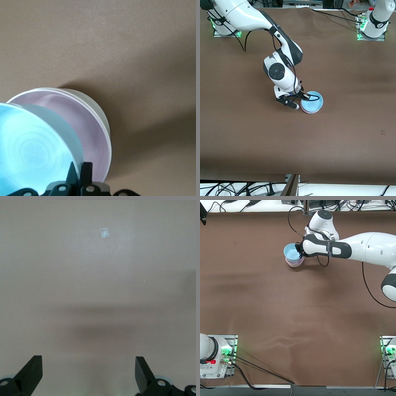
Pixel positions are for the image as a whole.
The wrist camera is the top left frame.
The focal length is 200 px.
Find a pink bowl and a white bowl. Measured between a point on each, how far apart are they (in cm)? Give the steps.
Pink bowl: pixel (84, 126), depth ≈ 22.6 cm
White bowl: pixel (97, 108), depth ≈ 21.4 cm
Offset across the image ≈ 2.5 cm
Depth offset = 22.6 - 21.4 = 1.2 cm
Straight-line distance = √(offset across the image² + depth offset²) = √(2.5² + 1.2²) = 2.8 cm
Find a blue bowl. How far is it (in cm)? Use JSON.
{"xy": [1, 157], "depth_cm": 18.9}
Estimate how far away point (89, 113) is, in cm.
22.2
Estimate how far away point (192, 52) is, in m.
0.18
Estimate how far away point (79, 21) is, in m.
0.21
